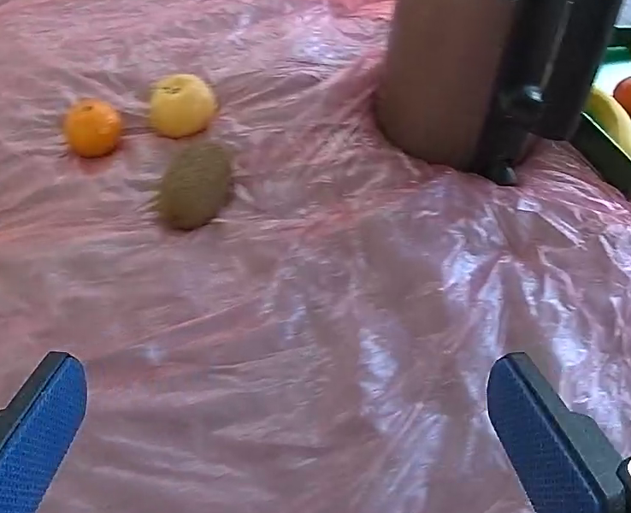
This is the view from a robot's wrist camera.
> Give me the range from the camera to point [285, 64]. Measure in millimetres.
It's 426 mm away.
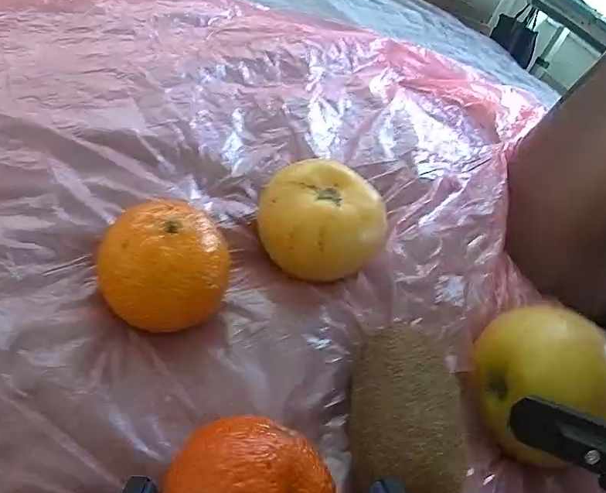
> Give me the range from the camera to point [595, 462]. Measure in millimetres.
It's 129 mm away.
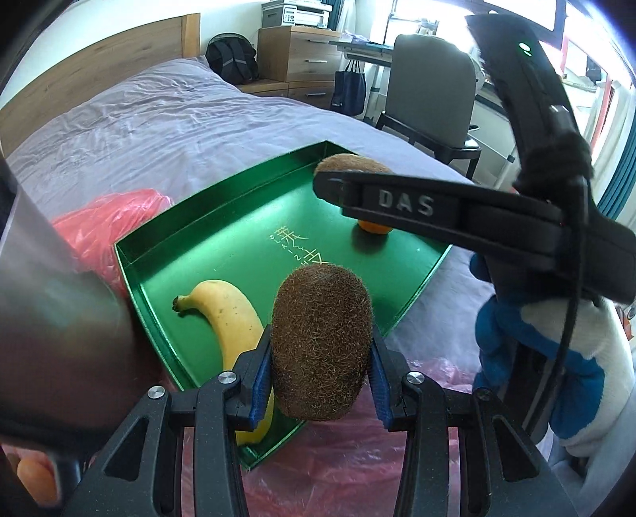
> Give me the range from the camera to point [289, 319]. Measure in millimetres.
It's 95 mm away.
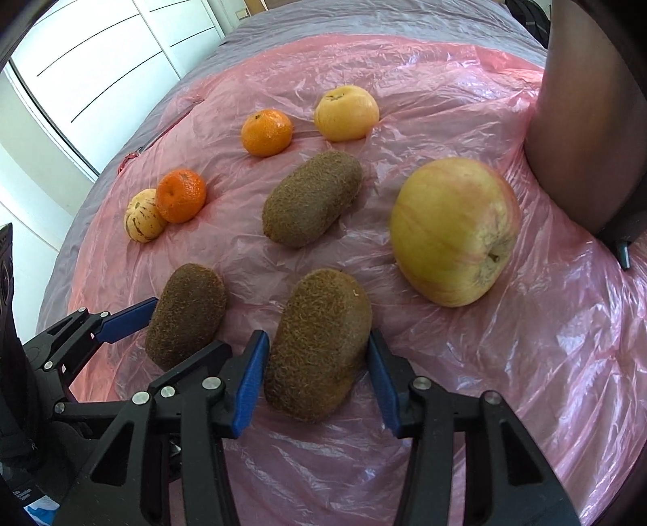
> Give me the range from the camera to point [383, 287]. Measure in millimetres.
It's 123 mm away.
